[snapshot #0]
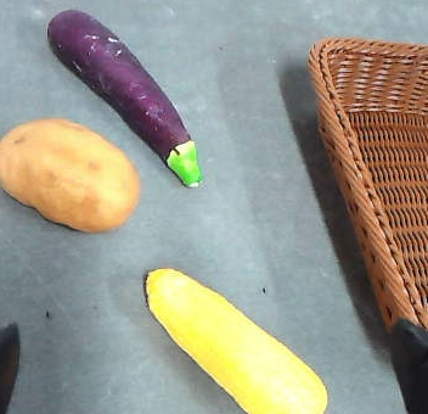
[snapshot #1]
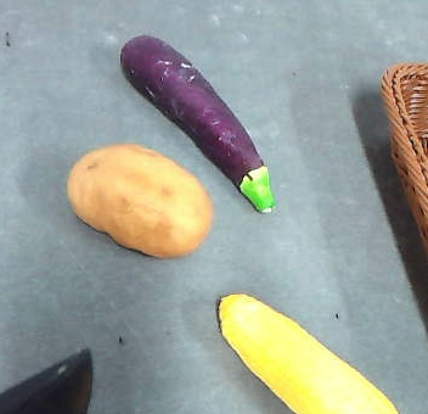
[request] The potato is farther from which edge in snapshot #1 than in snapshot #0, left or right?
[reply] Left
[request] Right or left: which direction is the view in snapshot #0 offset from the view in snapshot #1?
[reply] Right
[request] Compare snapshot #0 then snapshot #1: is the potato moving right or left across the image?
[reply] Right
